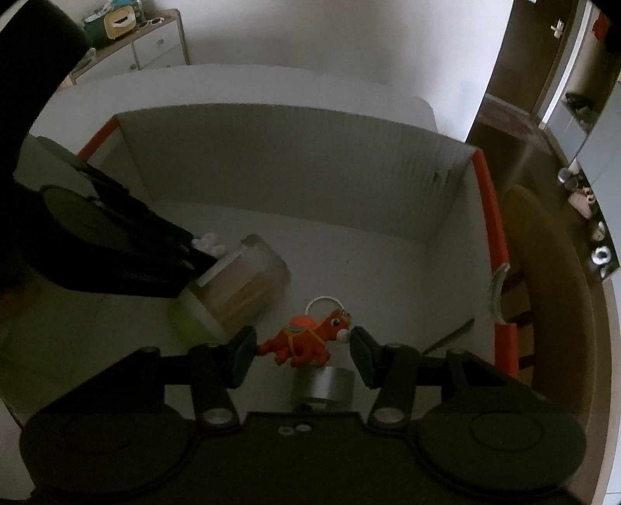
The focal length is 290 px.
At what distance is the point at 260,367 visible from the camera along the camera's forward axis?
17.2cm

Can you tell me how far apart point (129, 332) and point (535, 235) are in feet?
1.236

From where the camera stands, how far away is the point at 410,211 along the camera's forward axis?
199 millimetres

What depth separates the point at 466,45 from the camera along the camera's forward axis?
630 mm

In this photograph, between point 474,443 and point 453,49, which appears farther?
point 453,49

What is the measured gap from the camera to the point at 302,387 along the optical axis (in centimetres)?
14.1

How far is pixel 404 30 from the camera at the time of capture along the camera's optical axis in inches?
26.38

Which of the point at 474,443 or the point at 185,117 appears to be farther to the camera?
the point at 185,117

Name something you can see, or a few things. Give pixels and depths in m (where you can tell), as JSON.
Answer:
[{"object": "silver key ring", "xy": [324, 302]}, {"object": "white corrugated box", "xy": [303, 163], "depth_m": 0.189}]

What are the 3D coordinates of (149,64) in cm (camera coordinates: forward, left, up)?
(75.0, 58.0, 73.4)

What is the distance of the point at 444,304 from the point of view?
0.523ft

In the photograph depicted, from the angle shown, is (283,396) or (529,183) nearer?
(283,396)

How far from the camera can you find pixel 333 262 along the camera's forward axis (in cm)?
21.3

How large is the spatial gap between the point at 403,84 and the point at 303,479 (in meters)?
1.119

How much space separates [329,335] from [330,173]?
0.112 meters

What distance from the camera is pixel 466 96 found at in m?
0.795

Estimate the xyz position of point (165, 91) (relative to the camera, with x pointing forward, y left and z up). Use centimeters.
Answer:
(37.1, 23.3, 28.4)

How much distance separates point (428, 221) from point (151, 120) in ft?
0.728
